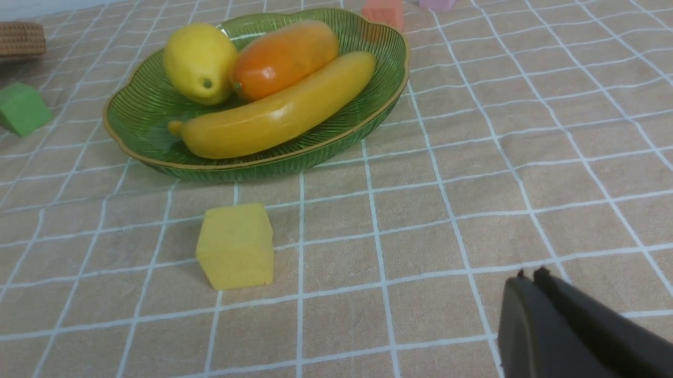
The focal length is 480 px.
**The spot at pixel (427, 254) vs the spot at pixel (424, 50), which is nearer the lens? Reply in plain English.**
The spot at pixel (427, 254) is in front.

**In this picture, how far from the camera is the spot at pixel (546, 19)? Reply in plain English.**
The depth is 45.1 centimetres.

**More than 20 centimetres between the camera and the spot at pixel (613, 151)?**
yep

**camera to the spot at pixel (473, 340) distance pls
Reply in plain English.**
The spot at pixel (473, 340) sits about 23.0 centimetres away.

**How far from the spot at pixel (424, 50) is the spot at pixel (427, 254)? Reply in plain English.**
Just about 24.5 centimetres.

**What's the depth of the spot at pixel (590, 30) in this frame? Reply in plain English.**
I'd estimate 42.1 centimetres.

